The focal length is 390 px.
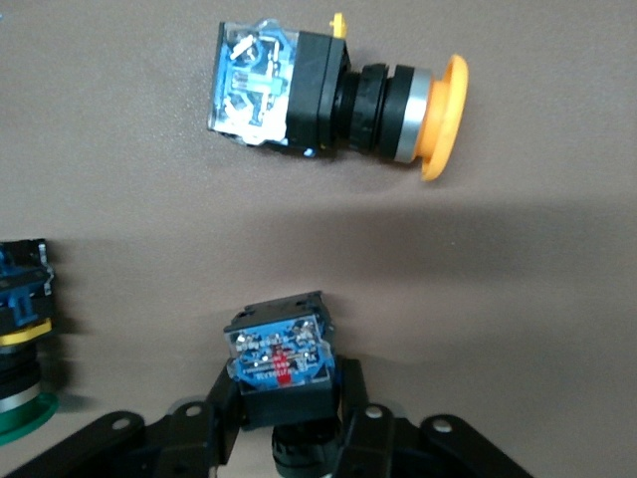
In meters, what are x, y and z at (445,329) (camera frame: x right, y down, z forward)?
(0.049, 0.035, 0.150)

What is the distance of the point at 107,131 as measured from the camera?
0.489ft

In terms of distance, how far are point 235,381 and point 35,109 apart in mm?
132

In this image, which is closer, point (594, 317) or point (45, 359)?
point (594, 317)

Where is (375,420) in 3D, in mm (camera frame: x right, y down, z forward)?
(16, 52, 111)

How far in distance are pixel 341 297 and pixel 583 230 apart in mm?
93

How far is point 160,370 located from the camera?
0.163m

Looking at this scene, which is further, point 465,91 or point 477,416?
point 477,416

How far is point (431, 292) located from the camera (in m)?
0.149

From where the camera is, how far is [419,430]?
11.4 cm

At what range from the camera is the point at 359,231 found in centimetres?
14.8

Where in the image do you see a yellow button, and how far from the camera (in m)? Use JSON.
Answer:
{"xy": [281, 363], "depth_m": 0.133}

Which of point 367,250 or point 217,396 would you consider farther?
point 367,250

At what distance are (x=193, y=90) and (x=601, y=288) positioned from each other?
0.559ft

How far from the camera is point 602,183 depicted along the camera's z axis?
0.138 m

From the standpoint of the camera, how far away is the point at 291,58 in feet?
0.374

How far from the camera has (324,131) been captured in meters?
0.120
